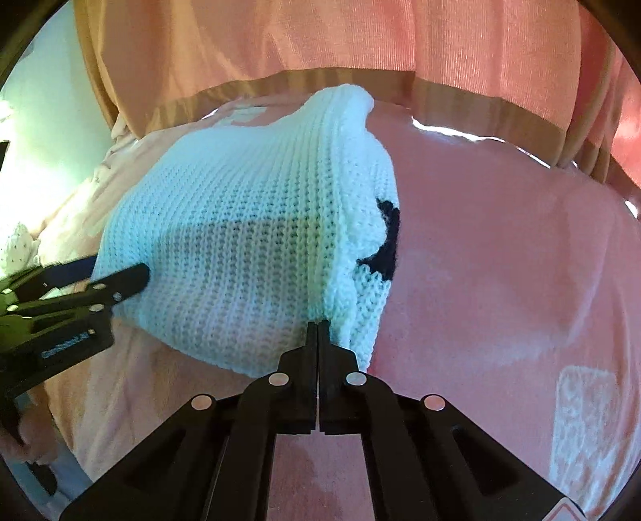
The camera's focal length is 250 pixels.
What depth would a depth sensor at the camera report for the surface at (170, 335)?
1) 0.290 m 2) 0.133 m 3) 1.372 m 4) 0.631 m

2)

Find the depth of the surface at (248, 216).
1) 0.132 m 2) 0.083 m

1)

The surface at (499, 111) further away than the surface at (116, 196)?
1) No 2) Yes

1)

